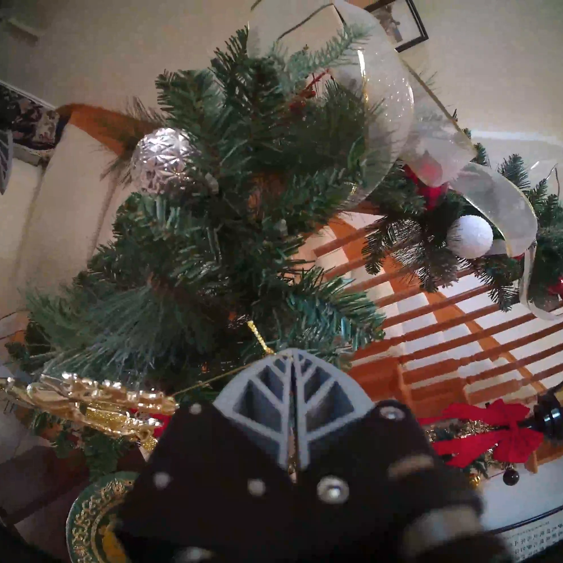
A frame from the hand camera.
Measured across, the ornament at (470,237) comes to 7 centimeters.
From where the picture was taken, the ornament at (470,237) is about 40 centimeters away.
